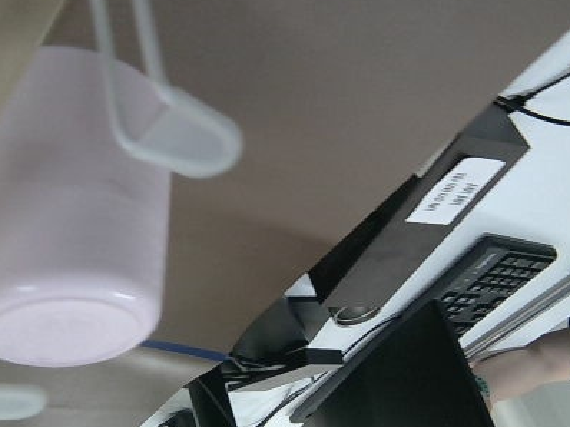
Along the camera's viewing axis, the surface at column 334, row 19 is 34 cm out.
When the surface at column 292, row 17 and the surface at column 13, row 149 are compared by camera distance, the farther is the surface at column 292, row 17.
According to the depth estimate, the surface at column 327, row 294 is 63 cm from the camera.
